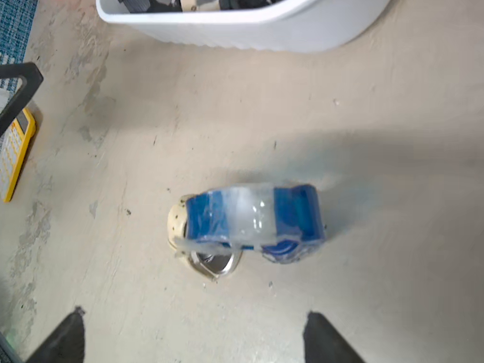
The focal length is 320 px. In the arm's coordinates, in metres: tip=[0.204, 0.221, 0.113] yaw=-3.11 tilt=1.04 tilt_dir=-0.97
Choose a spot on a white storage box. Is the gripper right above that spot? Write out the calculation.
White storage box: at (325, 15)
Spot straight below the gripper: (332, 312)
Offset right in the picture ~ 0.034 m (as if seen from straight overhead; perspective puts the point's pixel left of the landing spot)
Offset up in the picture ~ 0.125 m
Picture right, in the arm's axes = (cos(yaw), sin(yaw)) = (cos(-3.11), sin(-3.11)) = (-1.000, -0.032)
Picture up, in the arm's axes = (-sin(yaw), cos(yaw)) = (0.032, -1.000)
Move = offset right * picture right + offset up * picture up = 0.034 * (-1.000, -0.032) + 0.125 * (0.032, -1.000) = (-0.030, -0.126) m
Goal = tip + move = (0.204, 0.221) + (-0.030, -0.126) = (0.174, 0.095) m
Length of the move = sqrt((-0.030)**2 + (-0.126)**2) = 0.130 m
Lined up (within 0.02 m)? 0.130 >= 0.02, so no
